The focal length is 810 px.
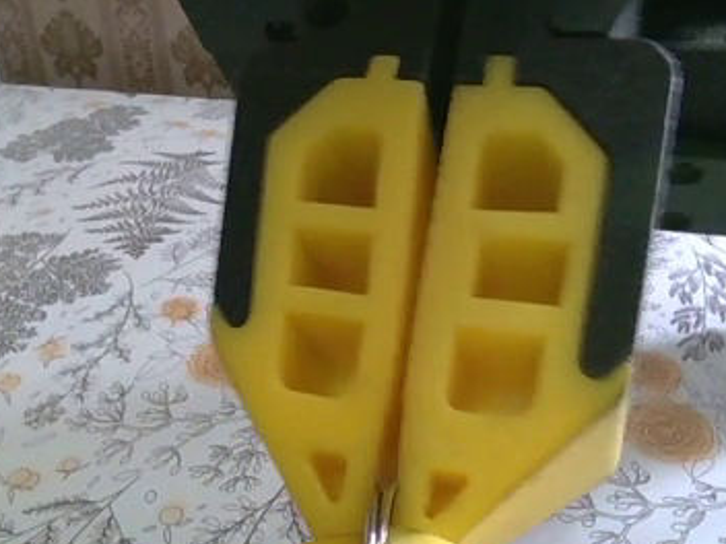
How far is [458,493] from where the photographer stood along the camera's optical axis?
0.305 ft

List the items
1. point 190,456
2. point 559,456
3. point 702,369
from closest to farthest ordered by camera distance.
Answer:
point 559,456, point 190,456, point 702,369

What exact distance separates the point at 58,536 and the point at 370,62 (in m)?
0.259

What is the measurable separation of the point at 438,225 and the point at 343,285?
1.7 centimetres

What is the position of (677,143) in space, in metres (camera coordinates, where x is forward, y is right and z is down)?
(0.133, 0.052, -0.021)

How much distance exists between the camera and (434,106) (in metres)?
0.105

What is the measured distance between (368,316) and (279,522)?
22.7 cm

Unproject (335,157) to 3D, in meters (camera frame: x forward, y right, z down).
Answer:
(0.106, -0.004, -0.015)

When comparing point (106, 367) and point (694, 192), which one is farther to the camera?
point (106, 367)

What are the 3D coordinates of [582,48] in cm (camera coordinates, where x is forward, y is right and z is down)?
(9.6, 2.6, -2.7)

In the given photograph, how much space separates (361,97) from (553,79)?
2.4 cm

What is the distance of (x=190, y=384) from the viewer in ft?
1.231

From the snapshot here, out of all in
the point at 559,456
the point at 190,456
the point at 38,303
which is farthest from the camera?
the point at 38,303

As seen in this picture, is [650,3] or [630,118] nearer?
[630,118]

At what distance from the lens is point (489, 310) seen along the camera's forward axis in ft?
0.309

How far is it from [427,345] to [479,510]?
0.065 ft

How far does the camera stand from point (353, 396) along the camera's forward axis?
9.7 centimetres

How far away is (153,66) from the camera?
30.32 inches

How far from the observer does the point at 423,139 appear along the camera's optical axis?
0.102 m

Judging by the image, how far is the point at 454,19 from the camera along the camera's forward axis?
113 mm

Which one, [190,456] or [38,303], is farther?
[38,303]

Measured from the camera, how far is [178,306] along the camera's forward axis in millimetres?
430

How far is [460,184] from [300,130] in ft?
0.074
